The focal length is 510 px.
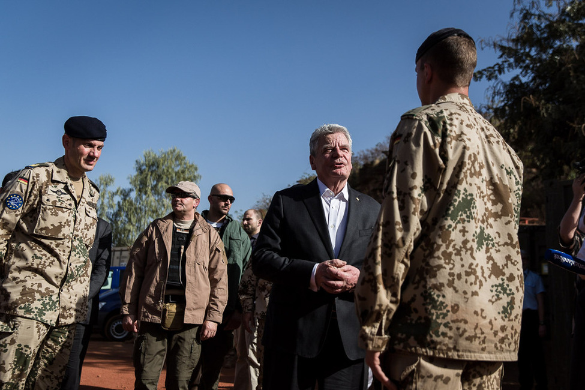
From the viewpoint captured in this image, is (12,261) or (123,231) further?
(123,231)

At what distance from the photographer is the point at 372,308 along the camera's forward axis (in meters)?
1.91

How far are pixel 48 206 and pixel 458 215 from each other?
115 inches

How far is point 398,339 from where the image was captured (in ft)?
6.42

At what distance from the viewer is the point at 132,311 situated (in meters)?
4.78

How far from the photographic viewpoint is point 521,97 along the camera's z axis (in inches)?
588

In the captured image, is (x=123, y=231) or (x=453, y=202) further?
(x=123, y=231)

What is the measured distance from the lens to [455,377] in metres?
1.91

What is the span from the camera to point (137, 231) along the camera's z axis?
6106 cm

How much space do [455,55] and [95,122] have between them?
2.92m

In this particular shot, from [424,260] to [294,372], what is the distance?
3.92 ft

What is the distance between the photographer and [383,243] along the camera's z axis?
199 centimetres

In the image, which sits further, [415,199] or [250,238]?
[250,238]

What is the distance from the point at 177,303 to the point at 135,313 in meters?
0.42

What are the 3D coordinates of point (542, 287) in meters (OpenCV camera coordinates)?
(4.19, 1.55, 8.50)

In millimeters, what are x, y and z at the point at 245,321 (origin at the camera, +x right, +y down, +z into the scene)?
(-528, 1413, 5641)

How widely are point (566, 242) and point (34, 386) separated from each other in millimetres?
4214

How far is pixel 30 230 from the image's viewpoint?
359 cm

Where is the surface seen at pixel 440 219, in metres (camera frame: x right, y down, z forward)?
(0.59, 0.10, 2.02)

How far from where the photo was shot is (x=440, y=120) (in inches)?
82.0

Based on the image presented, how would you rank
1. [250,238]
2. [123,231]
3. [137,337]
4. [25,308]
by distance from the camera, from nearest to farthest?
[25,308], [137,337], [250,238], [123,231]

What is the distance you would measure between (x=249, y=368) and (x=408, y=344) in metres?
4.42

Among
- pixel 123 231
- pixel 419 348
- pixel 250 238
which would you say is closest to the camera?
pixel 419 348
